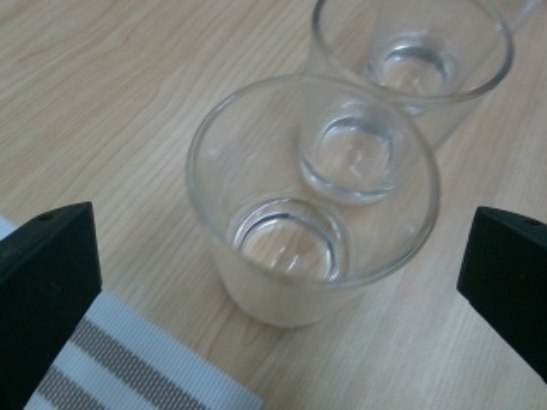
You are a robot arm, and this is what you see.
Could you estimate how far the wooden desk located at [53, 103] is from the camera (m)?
0.22 m

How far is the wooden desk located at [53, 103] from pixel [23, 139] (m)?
0.03 m

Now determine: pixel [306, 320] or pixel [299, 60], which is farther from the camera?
pixel [299, 60]

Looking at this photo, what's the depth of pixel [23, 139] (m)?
0.21 m

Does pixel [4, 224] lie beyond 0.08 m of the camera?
yes

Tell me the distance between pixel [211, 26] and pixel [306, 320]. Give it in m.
0.21 m

